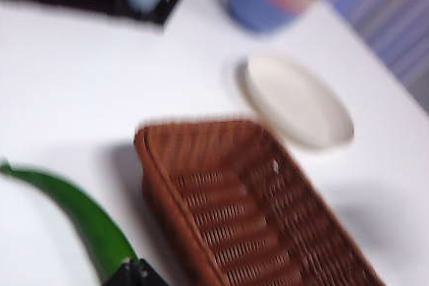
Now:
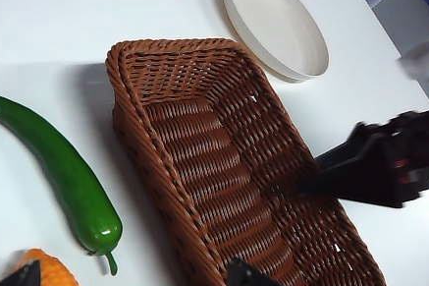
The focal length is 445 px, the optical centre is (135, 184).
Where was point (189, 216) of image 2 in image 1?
[211, 270]
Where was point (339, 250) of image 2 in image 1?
out of view
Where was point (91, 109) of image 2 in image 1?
[123, 180]
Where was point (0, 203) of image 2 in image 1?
[40, 261]
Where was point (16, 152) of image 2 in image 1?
[55, 217]
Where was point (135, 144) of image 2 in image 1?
[162, 208]
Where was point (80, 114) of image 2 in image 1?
[113, 184]
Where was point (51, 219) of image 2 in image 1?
[85, 276]
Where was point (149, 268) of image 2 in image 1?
out of view
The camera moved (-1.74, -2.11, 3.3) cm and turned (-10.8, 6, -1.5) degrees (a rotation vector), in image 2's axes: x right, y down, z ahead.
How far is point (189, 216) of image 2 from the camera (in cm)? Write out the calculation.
Match in image 1: (211, 270)
Lens distortion: small
Without the rotation = (211, 270) rotated by (10.8, -6, 1.5) degrees = (162, 186)
Shift in y = 186 - 216 = -30 px
Pixels from centre = 186 - 184 = 2 px
Depth = (focal length * move down - pixels from centre * move ahead) / shift = (445 * (-2.11) - 2 * 3.3) / (-30) = (-938.95 - 6.6) / (-30) = -945.55 / (-30) = 31.5 cm
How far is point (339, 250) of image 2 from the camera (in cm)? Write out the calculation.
Match in image 1: out of view, so can't triangulate
Estimated depth ~ 41.2 cm
